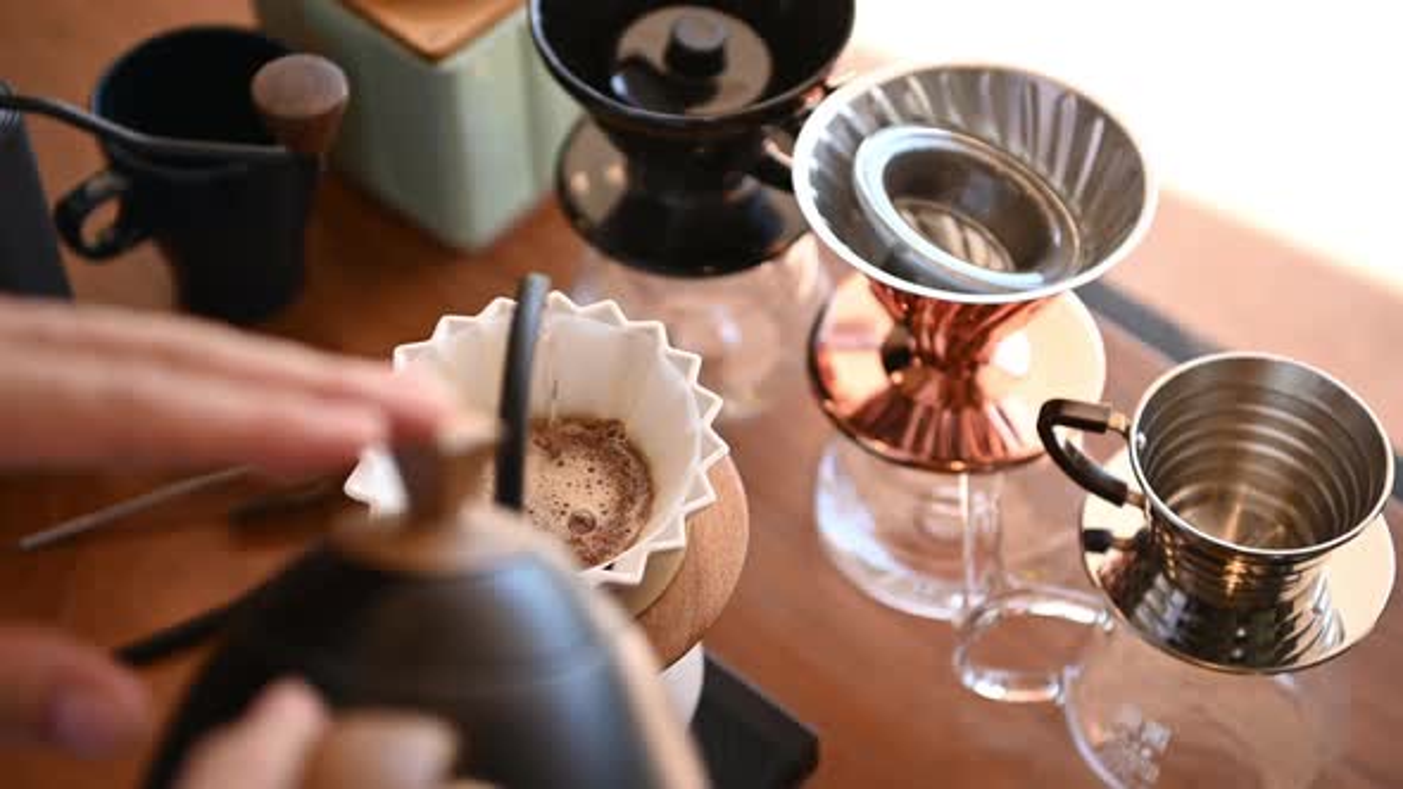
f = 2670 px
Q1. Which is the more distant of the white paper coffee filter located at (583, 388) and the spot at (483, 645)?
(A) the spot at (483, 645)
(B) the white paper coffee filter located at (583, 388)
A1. (B)

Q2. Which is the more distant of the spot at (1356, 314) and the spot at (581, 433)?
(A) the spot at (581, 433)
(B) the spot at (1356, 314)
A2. (B)

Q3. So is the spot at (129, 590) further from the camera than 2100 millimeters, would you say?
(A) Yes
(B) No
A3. (B)

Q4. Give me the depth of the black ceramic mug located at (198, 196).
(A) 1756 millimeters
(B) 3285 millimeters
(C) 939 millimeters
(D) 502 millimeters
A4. (C)

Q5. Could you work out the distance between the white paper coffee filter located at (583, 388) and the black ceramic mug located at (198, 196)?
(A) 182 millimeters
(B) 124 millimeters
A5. (A)

